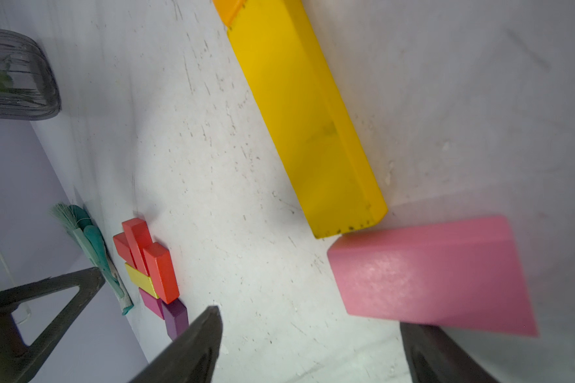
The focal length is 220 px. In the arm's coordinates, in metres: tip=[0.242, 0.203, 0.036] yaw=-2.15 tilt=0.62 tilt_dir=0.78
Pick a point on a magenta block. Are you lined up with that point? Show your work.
Magenta block: at (440, 275)
Where the gripper would land if it went straight down: (337, 282)
Error right in the picture: about 0.042 m
Error up in the picture: about 0.033 m
Picture right, in the arm's axes = (cos(yaw), sin(yaw)) = (cos(-2.15), sin(-2.15)) = (-0.547, -0.837)
Picture up, in the arm's axes = (-sin(yaw), cos(yaw)) = (0.837, -0.547)
Move = error right * picture right + error up * picture up = 0.042 * (-0.547, -0.837) + 0.033 * (0.837, -0.547) = (0.005, -0.053) m
Goal = tip + move = (0.242, 0.203) + (0.005, -0.053) = (0.247, 0.150) m
Length of the move = sqrt(0.005^2 + (-0.053)^2) = 0.053 m
Lined up (within 0.02 m)? 0.053 >= 0.02, so no
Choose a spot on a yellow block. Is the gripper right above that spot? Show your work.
Yellow block: at (277, 49)
Where the gripper would land if it went straight down: (337, 282)
Error right in the picture: about -0.021 m
Error up in the picture: about 0.098 m
Picture right, in the arm's axes = (cos(yaw), sin(yaw)) = (cos(-2.15), sin(-2.15)) = (-0.547, -0.837)
Picture up, in the arm's axes = (-sin(yaw), cos(yaw)) = (0.837, -0.547)
Move = error right * picture right + error up * picture up = -0.021 * (-0.547, -0.837) + 0.098 * (0.837, -0.547) = (0.094, -0.036) m
Goal = tip + move = (0.242, 0.203) + (0.094, -0.036) = (0.336, 0.167) m
Length of the move = sqrt(0.094^2 + (-0.036)^2) = 0.101 m
Lined up (within 0.02 m)? 0.101 >= 0.02, so no
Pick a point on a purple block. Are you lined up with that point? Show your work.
Purple block: at (175, 310)
Where the gripper would land if it went straight down: (337, 282)
Error right in the picture: about -0.195 m
Error up in the picture: about -0.125 m
Picture right, in the arm's axes = (cos(yaw), sin(yaw)) = (cos(-2.15), sin(-2.15)) = (-0.547, -0.837)
Picture up, in the arm's axes = (-sin(yaw), cos(yaw)) = (0.837, -0.547)
Move = error right * picture right + error up * picture up = -0.195 * (-0.547, -0.837) + (-0.125) * (0.837, -0.547) = (0.002, 0.232) m
Goal = tip + move = (0.242, 0.203) + (0.002, 0.232) = (0.244, 0.435) m
Length of the move = sqrt(0.002^2 + 0.232^2) = 0.232 m
Lined up (within 0.02 m)? 0.232 >= 0.02, so no
